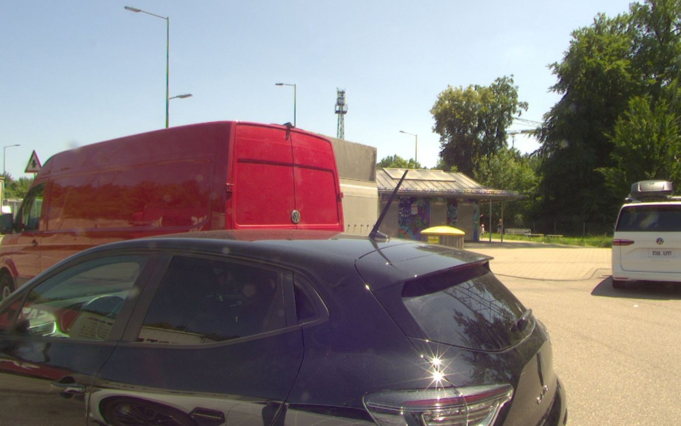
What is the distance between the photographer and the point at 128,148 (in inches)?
248

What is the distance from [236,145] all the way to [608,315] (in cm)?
630

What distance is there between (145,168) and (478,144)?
60.6 m

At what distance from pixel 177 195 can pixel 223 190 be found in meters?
0.74

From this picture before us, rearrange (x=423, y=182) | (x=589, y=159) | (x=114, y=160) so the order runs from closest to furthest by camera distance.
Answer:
(x=114, y=160)
(x=423, y=182)
(x=589, y=159)

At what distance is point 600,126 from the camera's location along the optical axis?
47372 mm

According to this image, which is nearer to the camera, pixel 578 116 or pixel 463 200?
pixel 463 200

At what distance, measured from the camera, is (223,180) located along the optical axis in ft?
16.5

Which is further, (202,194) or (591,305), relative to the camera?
(591,305)

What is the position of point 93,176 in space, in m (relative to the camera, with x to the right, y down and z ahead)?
(-3.25, -0.46, 6.82)

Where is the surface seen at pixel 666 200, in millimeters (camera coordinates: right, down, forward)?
(7564, -281, 10952)

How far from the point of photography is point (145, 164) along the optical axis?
5969 millimetres

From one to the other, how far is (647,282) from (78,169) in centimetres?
1046

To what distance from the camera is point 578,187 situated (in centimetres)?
5172

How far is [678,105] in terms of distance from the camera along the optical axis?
156ft

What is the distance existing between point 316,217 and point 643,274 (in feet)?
24.6

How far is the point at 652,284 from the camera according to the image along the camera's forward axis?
9734 millimetres

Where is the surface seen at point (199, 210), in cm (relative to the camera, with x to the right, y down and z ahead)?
(-145, -3, 524)

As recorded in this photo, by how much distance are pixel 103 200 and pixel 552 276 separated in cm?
1134

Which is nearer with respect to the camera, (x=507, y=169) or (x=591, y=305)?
(x=591, y=305)

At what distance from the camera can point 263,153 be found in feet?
17.4

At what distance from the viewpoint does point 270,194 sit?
5341 mm

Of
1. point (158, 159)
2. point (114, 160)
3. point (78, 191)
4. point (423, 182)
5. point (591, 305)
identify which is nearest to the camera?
point (158, 159)
